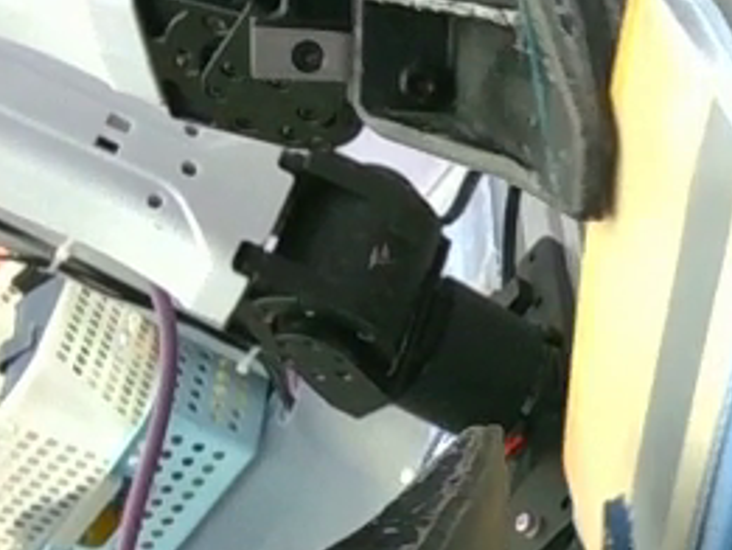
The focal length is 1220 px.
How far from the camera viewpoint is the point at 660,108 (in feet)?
0.44

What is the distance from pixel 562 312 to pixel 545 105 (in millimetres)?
406

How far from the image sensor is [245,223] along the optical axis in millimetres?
485

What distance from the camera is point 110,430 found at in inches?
34.12

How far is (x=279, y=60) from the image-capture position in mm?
233

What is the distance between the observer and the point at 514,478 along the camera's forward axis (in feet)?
1.71

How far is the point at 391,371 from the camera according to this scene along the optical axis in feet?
1.67

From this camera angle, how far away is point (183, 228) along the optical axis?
1.574ft

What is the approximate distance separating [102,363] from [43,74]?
1.361 ft

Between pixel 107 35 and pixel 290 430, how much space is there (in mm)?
525

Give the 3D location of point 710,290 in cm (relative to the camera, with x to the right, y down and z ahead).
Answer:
(3.2, 0.1, 11.1)

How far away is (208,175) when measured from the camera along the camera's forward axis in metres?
0.49

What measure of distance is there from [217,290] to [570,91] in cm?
33.7

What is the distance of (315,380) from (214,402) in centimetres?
40.0

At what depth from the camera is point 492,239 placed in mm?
711

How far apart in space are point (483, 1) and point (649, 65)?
0.221ft

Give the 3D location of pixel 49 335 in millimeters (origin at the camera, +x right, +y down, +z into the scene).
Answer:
(-197, 40, 854)

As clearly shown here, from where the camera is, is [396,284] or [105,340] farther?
[105,340]

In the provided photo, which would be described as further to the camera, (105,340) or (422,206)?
(105,340)

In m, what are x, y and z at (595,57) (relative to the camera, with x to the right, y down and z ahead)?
(0.031, -0.029, 0.163)
